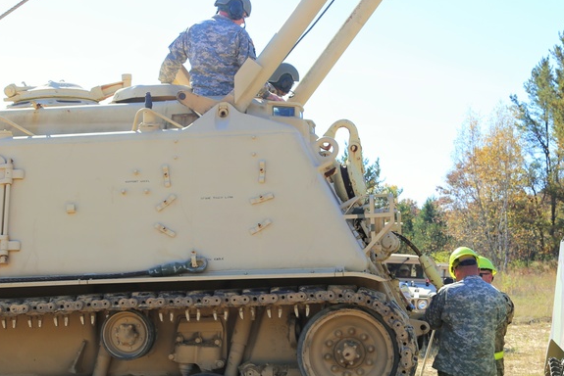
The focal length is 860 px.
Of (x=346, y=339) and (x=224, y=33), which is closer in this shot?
(x=346, y=339)

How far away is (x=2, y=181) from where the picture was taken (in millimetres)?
7443

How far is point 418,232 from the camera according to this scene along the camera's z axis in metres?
46.6

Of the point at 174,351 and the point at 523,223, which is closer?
the point at 174,351

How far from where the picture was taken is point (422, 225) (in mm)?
49391

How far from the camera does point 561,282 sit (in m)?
8.64

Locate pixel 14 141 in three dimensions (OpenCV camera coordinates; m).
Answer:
(-2.39, -0.42, 7.59)

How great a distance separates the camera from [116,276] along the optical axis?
7.18m

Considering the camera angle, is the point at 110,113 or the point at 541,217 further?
the point at 541,217

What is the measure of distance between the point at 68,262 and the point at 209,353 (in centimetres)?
150

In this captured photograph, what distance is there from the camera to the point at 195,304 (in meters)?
6.99

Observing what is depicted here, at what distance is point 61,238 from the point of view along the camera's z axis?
24.0 feet

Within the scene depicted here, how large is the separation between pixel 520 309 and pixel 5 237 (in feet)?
64.6

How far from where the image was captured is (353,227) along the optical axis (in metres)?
7.41

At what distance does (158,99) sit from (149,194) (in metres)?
1.44

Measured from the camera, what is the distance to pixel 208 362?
7.59 metres

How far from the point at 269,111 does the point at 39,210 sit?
2.33m

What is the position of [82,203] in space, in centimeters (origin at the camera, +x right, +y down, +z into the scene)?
(-172, 13, 737)

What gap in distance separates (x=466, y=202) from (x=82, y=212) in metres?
39.8

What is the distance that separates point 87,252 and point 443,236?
40391mm

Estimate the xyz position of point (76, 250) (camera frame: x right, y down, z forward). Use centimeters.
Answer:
(-177, 53, 728)

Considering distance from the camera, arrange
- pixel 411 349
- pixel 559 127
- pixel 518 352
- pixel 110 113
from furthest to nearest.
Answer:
pixel 559 127 → pixel 518 352 → pixel 110 113 → pixel 411 349

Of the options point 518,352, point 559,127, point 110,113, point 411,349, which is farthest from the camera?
point 559,127
